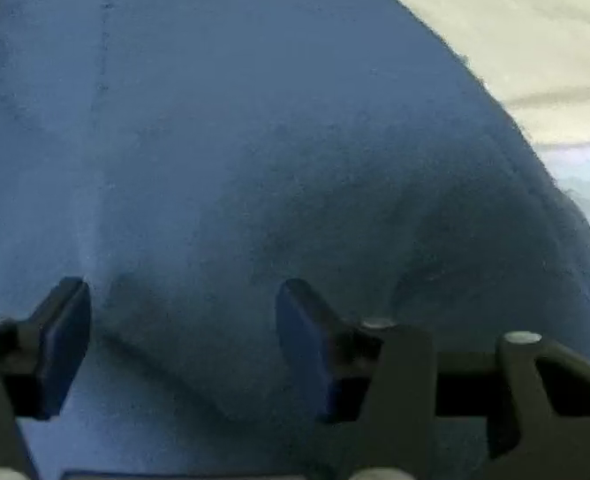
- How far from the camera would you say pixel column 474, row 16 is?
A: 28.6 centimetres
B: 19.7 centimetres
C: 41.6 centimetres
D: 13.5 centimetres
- A
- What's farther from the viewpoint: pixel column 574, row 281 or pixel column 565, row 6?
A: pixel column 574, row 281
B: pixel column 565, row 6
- B
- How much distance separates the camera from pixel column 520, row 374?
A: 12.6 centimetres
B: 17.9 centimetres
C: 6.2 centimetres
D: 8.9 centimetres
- D
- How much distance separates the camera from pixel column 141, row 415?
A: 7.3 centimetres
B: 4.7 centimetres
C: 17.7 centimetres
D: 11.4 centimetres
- C
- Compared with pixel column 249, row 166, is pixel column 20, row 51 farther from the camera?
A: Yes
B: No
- A
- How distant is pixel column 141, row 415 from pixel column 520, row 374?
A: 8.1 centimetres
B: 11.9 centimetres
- B
